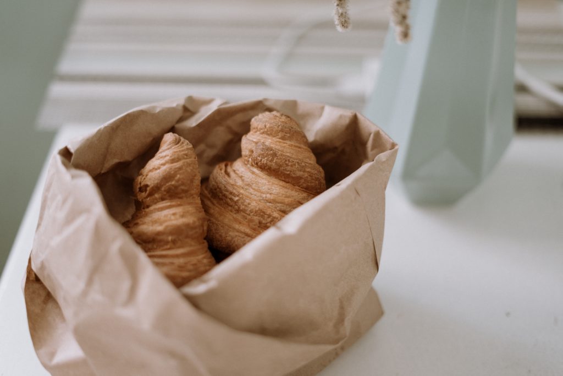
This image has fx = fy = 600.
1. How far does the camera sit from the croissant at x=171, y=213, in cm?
41.0
